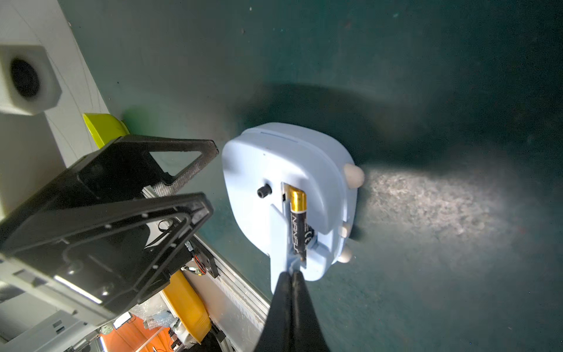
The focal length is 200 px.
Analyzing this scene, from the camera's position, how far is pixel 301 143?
111 millimetres

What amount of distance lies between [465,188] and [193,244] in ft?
1.487

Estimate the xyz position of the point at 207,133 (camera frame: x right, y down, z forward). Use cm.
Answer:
(-8.9, -4.2, 22.5)

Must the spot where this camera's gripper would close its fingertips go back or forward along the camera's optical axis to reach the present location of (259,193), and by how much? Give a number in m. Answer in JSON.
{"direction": "forward", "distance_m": 0.024}

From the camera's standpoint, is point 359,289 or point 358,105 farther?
point 359,289

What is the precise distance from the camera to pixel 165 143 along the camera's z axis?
0.168 metres

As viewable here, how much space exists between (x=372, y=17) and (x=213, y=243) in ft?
1.233

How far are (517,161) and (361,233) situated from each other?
3.33 inches

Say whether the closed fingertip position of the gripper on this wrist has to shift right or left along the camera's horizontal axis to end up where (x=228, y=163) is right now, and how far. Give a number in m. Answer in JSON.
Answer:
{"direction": "left", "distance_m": 0.040}

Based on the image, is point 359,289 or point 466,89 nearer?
point 466,89

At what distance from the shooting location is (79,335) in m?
0.297

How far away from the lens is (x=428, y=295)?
12.5 centimetres

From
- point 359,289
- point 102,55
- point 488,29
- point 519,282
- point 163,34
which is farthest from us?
point 102,55

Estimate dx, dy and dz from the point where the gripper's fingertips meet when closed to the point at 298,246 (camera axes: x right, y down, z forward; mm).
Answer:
(6, -14, 10)

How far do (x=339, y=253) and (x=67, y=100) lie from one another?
63.9 centimetres

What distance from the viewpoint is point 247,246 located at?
0.273 m

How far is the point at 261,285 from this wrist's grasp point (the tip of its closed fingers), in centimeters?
22.7

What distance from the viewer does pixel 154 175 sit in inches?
6.73

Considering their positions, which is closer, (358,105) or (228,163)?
(358,105)

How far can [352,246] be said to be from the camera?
0.149 m

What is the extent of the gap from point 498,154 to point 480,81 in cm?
2.9

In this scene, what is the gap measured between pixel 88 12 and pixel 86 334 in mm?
480

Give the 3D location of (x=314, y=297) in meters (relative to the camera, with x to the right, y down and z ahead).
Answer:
(0.031, 0.126, 0.212)

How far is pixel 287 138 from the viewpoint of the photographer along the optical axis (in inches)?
4.55

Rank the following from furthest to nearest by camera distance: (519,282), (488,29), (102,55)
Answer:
(102,55), (519,282), (488,29)

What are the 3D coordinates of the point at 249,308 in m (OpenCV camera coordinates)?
(-0.068, 0.238, 0.371)

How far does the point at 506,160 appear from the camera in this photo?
8.0 centimetres
